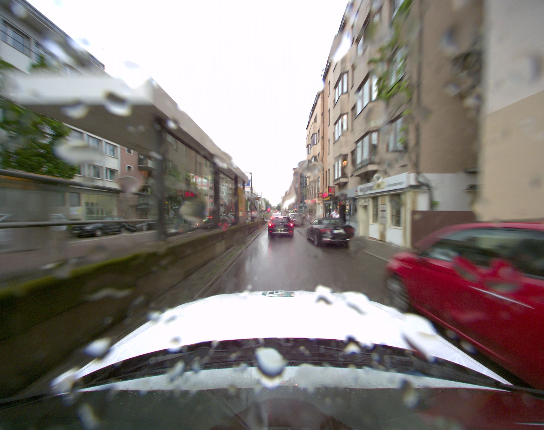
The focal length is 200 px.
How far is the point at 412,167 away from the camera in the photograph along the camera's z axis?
28.3 feet

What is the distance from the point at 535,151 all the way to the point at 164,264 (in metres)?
7.91

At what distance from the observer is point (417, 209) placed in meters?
8.65

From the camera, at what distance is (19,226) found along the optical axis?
69.7 inches

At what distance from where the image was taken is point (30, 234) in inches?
73.6

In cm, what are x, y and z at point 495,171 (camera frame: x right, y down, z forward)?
(562, -107, 522)

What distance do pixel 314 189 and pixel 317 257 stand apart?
82.8 ft

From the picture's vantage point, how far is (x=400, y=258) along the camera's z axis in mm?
3204

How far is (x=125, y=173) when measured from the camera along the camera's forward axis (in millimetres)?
27747

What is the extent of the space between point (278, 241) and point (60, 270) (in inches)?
408

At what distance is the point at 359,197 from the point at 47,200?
550 inches

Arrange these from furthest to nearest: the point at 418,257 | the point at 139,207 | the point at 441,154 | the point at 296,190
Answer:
the point at 296,190 → the point at 139,207 → the point at 441,154 → the point at 418,257

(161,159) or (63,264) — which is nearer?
(63,264)

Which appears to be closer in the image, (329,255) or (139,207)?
(329,255)

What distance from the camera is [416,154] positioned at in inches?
337

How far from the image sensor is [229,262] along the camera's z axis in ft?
21.0

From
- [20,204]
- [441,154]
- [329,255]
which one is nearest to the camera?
[20,204]

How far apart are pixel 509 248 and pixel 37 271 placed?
4417mm

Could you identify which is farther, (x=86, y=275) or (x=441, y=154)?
(x=441, y=154)

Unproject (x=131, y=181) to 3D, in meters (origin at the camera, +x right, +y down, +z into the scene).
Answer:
(-20.47, -4.49, 28.89)

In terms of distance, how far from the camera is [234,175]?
1023 cm

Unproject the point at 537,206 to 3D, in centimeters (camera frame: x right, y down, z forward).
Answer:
(563, -17, 438)

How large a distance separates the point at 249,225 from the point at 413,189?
30.7 feet
